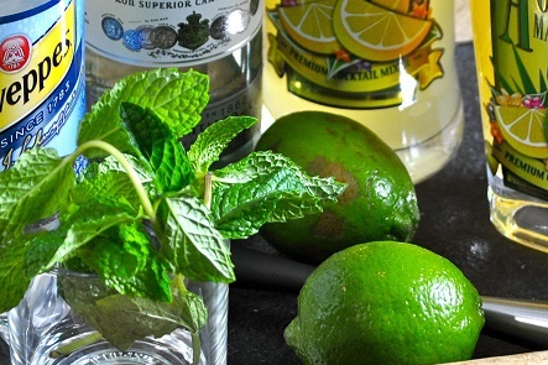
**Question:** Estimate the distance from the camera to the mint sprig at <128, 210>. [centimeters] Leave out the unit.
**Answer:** 83.9

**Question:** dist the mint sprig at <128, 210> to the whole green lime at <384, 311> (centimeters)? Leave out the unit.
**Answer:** 10.9

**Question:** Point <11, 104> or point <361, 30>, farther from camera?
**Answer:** point <361, 30>

